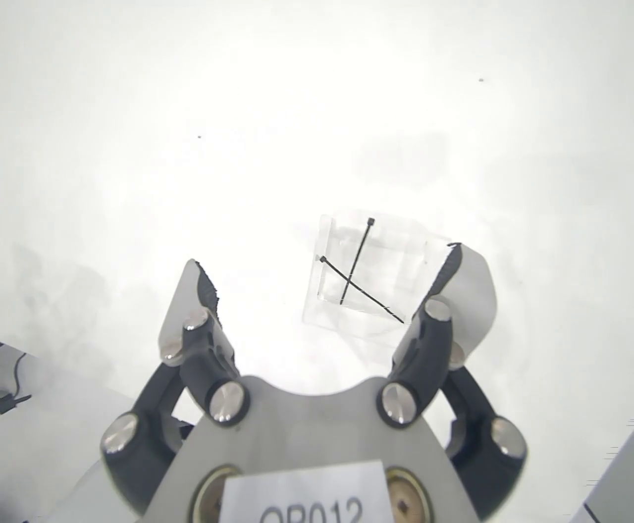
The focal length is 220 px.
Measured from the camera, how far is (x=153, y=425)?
0.219 feet

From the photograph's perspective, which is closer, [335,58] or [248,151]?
[335,58]

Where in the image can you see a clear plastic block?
(396, 257)

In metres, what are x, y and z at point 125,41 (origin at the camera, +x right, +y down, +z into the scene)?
(-0.191, -0.190, 0.203)

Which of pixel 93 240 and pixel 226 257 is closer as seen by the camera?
pixel 226 257

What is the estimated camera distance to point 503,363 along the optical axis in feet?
0.635

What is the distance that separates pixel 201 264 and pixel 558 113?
0.336 metres

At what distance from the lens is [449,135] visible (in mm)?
170

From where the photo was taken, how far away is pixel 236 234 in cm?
22.7

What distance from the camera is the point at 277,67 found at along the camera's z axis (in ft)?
0.599

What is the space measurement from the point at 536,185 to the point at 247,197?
0.790ft

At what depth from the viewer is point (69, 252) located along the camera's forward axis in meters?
0.281

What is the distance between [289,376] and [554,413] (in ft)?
0.821

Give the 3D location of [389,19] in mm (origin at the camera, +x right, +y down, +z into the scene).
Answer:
(42, -165, 161)

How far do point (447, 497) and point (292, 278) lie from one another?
191 millimetres

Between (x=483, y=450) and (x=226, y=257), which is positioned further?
(x=226, y=257)

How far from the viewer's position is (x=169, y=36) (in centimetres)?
19.4

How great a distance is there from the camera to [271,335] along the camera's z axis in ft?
0.800
